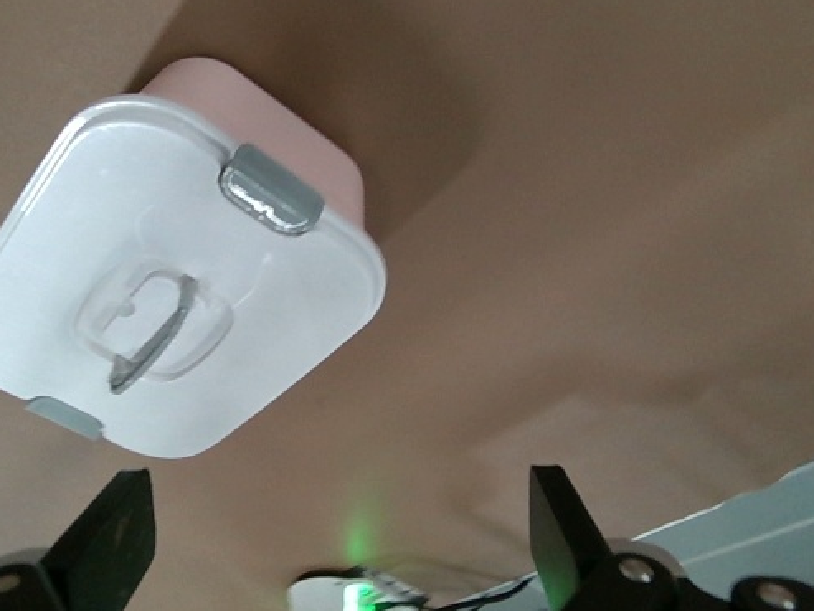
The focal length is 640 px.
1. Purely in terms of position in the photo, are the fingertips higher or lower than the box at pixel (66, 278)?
lower
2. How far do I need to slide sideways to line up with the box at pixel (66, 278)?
left: 0.211 m
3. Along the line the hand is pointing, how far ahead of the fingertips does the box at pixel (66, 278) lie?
around 0.292 m
